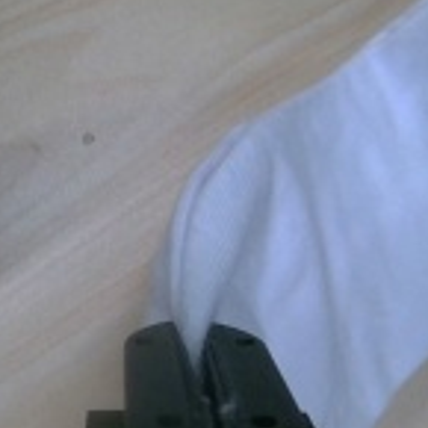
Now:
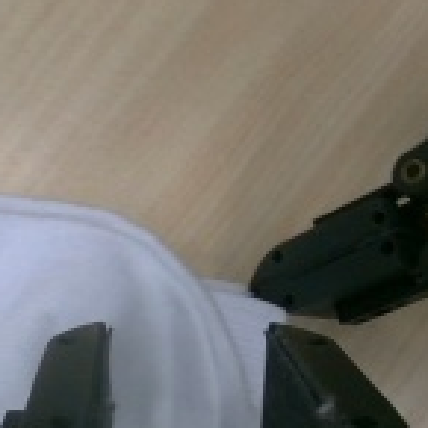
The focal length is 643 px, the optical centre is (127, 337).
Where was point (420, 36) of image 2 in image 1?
out of view
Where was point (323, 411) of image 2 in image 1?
on the gripper
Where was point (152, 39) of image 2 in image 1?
out of view
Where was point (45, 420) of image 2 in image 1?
on the gripper
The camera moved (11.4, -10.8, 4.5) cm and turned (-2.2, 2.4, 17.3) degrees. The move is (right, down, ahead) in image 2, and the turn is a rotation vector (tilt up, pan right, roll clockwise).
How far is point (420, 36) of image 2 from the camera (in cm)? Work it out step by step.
Match in image 1: out of view, so can't triangulate
Depth ≈ 19.6 cm
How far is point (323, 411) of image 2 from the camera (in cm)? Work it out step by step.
Match in image 1: it moves with the camera, so can't triangulate
Depth ≈ 7.8 cm
